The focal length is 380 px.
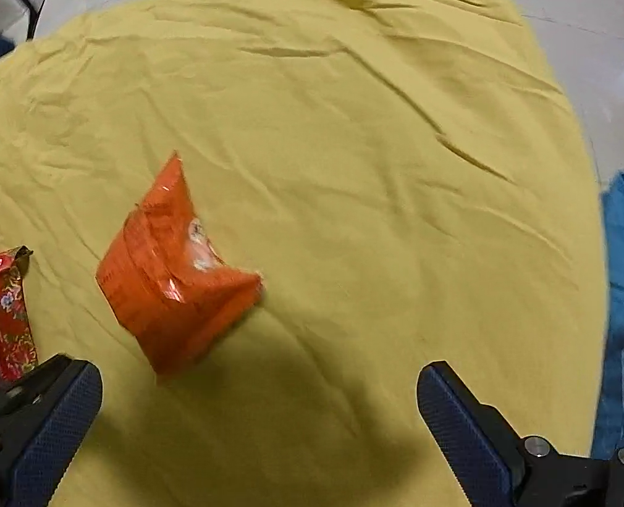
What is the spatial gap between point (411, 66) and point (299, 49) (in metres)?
0.066

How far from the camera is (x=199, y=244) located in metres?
0.176

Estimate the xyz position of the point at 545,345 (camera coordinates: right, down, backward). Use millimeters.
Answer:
(132, 50, -179)

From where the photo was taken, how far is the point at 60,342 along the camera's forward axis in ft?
0.643

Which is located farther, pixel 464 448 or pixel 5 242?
pixel 5 242

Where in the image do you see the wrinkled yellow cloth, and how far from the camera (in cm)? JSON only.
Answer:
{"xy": [322, 96], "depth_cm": 19.8}

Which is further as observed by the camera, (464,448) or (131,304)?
(131,304)

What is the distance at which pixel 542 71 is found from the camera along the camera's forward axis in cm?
19.4

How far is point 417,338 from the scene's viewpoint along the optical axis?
0.186 metres

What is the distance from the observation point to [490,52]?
19.5 centimetres

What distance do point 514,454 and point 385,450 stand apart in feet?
0.426

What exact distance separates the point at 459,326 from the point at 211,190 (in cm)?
14.9

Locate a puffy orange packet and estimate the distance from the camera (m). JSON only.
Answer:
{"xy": [178, 281], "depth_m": 0.155}

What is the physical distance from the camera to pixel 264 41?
0.661 ft

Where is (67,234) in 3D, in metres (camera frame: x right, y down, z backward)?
(-0.151, -0.012, -0.201)

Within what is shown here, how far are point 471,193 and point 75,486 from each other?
30.8cm

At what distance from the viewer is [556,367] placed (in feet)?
0.584

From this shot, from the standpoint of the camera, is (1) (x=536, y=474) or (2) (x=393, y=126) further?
(2) (x=393, y=126)

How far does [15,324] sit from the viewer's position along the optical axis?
19.5 cm
